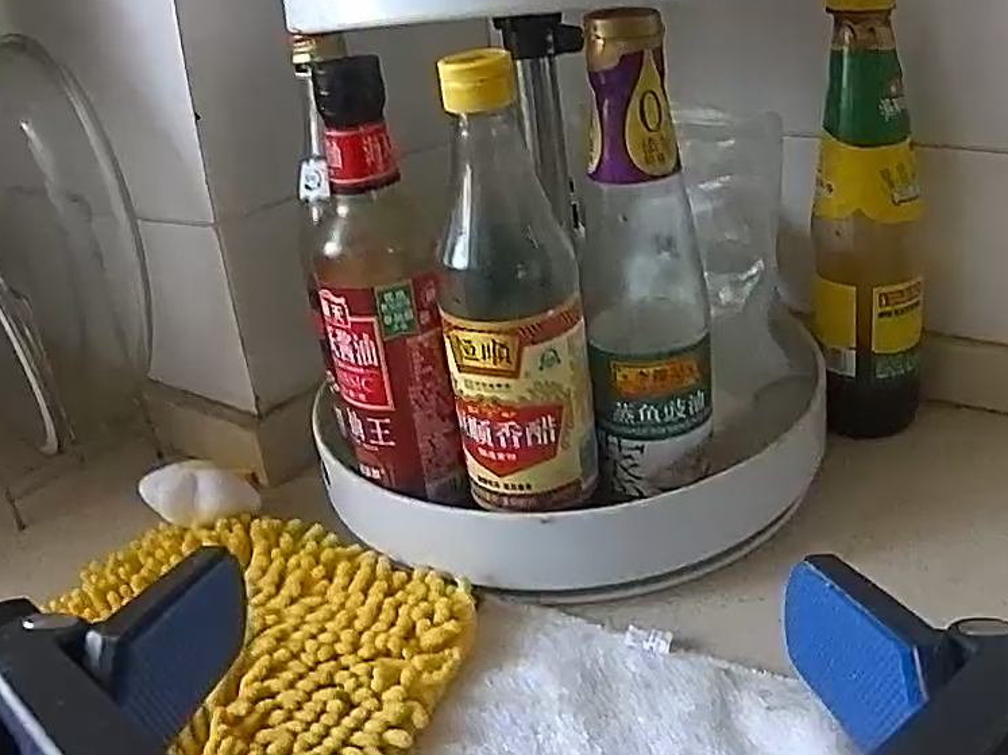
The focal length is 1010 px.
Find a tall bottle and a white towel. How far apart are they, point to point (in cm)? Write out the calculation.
Tall bottle: at (647, 306), depth ≈ 45.2 cm
White towel: at (572, 732), depth ≈ 39.3 cm
Offset in the image plane ≈ 18.0 cm
Depth offset = 45.2 − 39.3 = 5.9 cm
Distance = √(offset in the image plane² + depth offset²) = √(18.0² + 5.9²) = 18.9 cm
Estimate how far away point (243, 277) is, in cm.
59.1
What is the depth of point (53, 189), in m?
0.565
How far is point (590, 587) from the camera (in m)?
0.465
